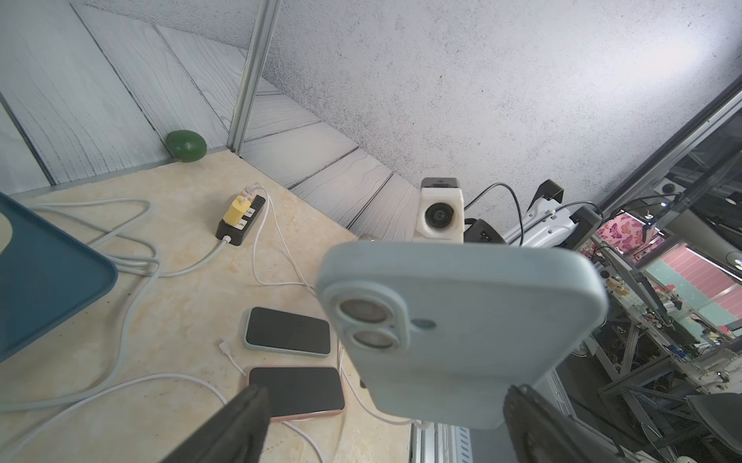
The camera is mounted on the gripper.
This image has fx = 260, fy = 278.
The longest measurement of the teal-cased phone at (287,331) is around 15.0 centimetres.
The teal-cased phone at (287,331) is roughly 6.6 centimetres across.
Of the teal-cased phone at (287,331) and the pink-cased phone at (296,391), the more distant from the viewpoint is the teal-cased phone.
